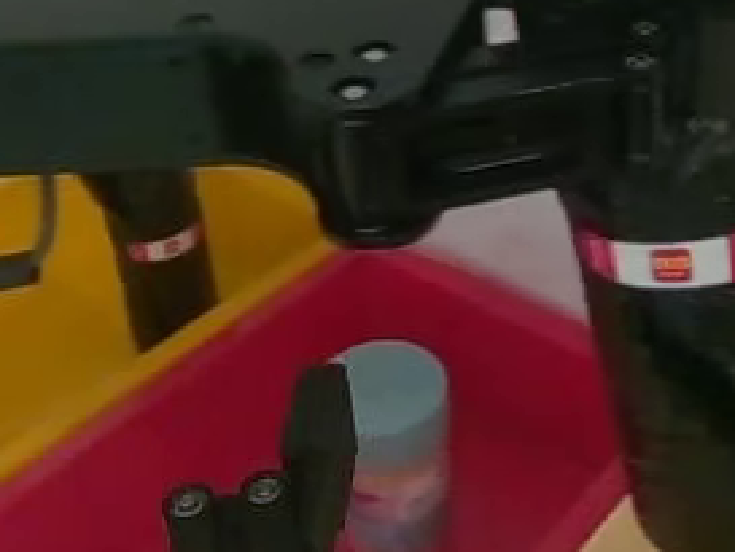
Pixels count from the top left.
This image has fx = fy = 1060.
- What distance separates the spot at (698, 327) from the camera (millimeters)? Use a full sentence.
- Looking through the camera, the spot at (698, 327) is about 179 mm away.
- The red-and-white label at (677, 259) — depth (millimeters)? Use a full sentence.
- From where the picture was taken, the red-and-white label at (677, 259) is about 171 mm away.
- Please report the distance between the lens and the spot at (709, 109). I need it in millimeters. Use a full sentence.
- The photo places the spot at (709, 109) at a depth of 154 mm.
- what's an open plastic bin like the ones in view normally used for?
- It's used for holding and sorting items.
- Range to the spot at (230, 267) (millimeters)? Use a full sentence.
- The spot at (230, 267) lies at roughly 593 mm from the camera.
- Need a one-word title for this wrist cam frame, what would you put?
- Gripper
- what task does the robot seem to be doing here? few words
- Handling a lidded container at a bin
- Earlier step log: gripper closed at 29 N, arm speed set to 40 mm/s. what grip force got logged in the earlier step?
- 29 N
